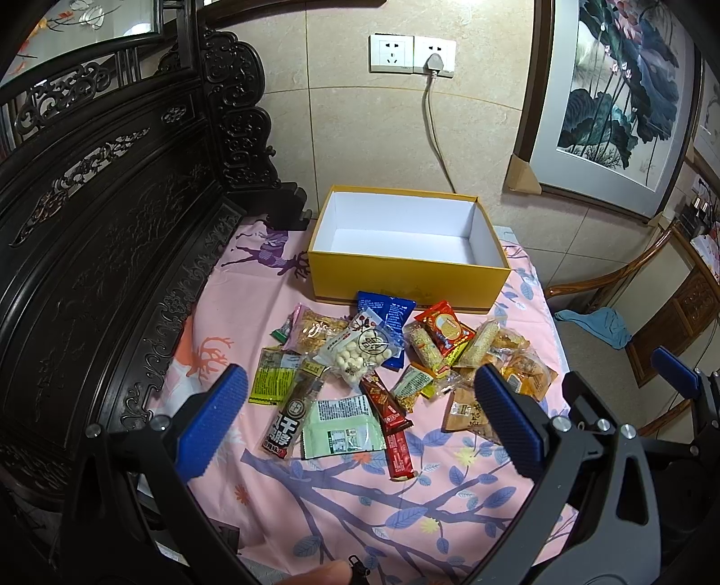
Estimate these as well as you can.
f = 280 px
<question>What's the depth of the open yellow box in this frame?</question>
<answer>43.2 cm.</answer>
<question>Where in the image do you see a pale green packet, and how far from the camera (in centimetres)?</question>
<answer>(342, 428), 33.4 cm</answer>
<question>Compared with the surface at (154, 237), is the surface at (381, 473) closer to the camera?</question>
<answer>Yes.</answer>
